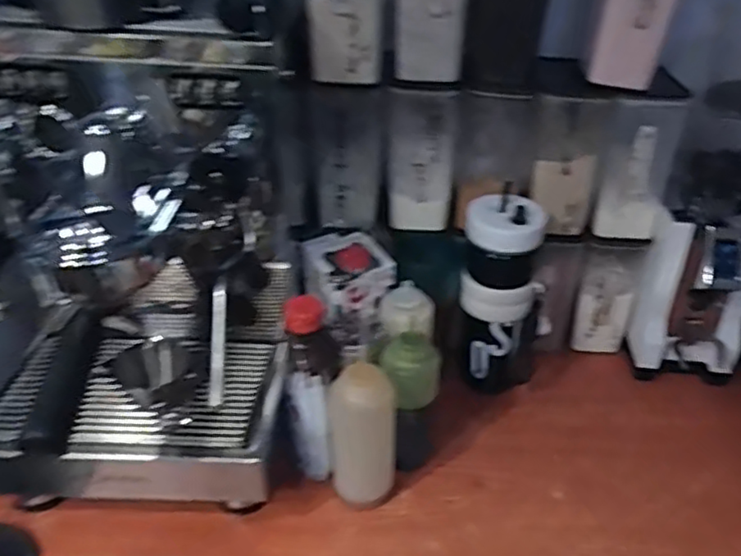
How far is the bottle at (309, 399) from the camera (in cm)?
63.4
